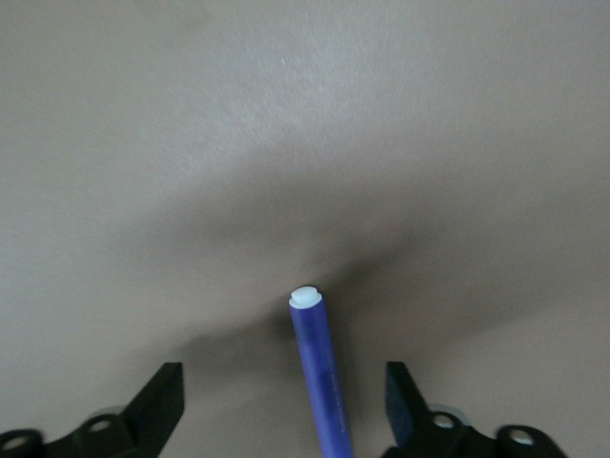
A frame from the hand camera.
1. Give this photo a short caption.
Marker between two gripper fingers
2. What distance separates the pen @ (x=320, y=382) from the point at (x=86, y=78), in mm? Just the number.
165
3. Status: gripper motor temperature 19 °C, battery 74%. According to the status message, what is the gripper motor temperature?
The gripper motor temperature is 19 °C.
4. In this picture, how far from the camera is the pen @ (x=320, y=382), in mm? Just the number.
169
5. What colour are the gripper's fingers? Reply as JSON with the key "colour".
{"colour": "black"}
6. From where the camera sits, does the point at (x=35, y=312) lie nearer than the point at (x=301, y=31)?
no
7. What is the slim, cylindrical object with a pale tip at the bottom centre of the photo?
It looks like a pen or marker.
